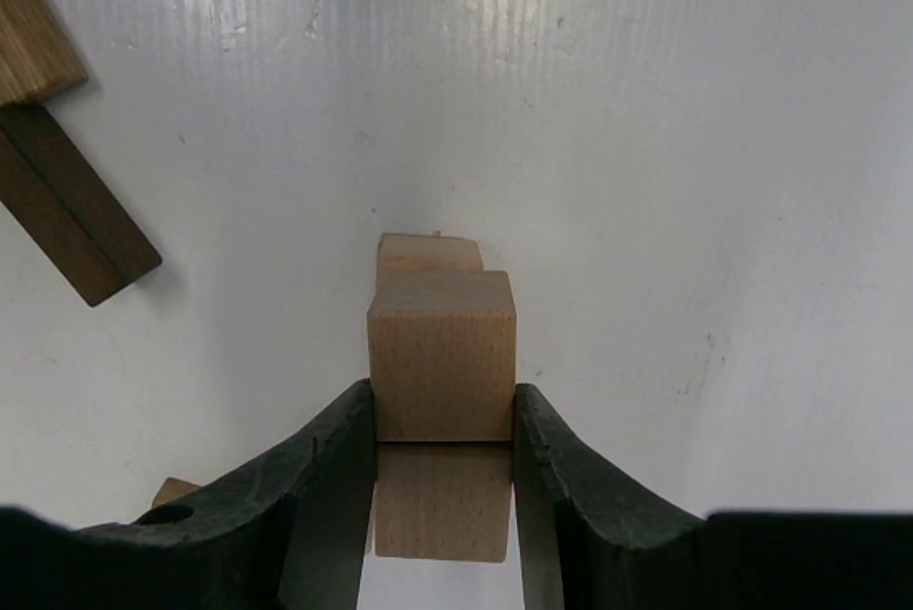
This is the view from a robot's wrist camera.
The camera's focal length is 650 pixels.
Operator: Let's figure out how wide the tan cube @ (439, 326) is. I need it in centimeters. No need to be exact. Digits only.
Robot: 3
